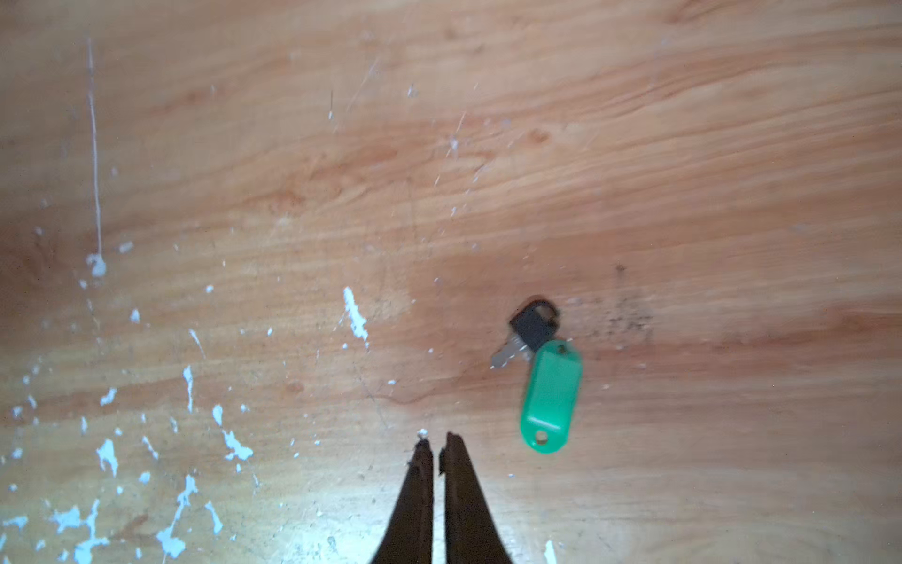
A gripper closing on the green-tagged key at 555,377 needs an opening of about 21 millimeters.
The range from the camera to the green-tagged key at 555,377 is 144 millimeters.
